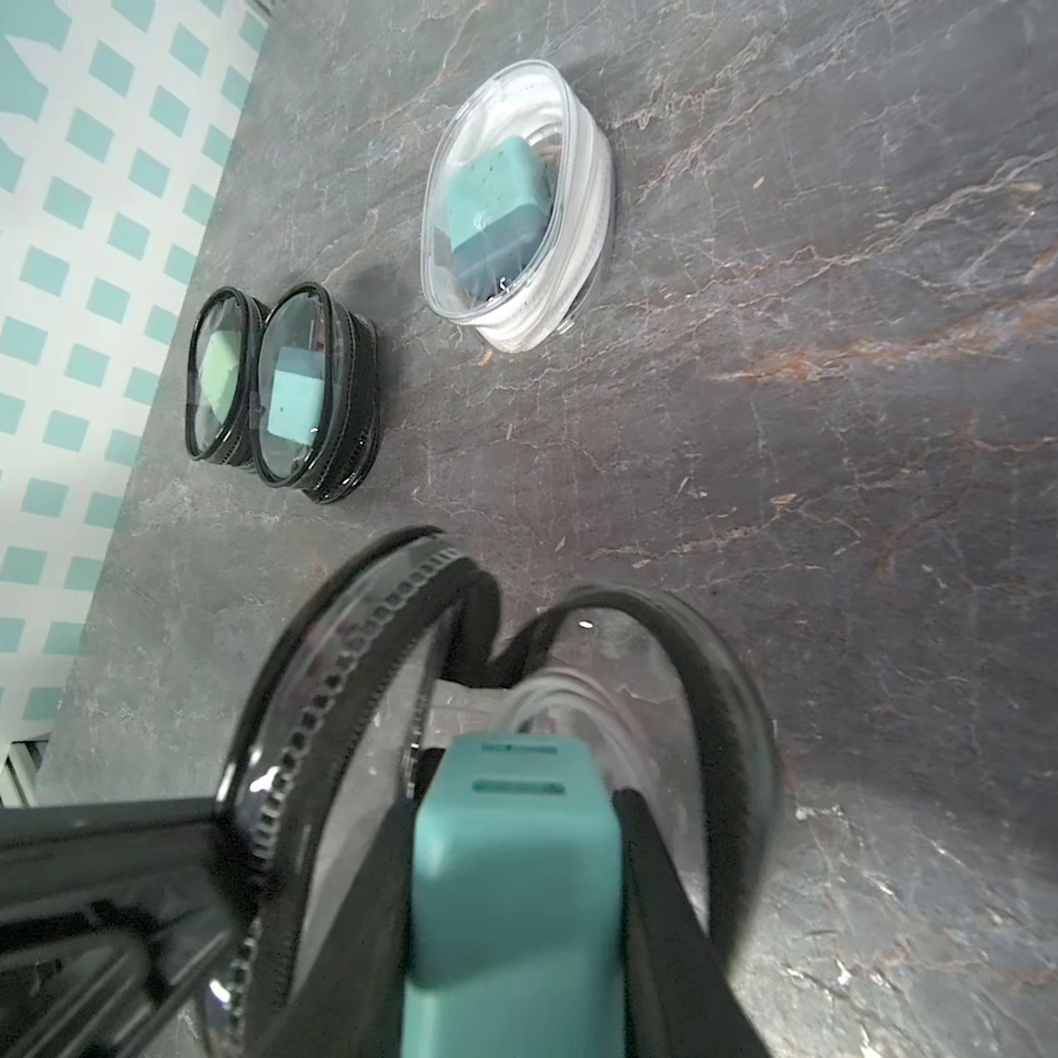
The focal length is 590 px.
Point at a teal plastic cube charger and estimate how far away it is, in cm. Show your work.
Location: (516, 967)
Edges: (412, 896), (622, 896)
Apparent size = 622 - 412 = 210 px
Real size ≈ 2.6 cm
Depth = focal length × real size / apparent size = 590 × 2.6 / 210 = 7.3 cm
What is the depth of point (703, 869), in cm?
10.5
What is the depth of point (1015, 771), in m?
0.13
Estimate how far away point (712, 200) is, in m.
0.21
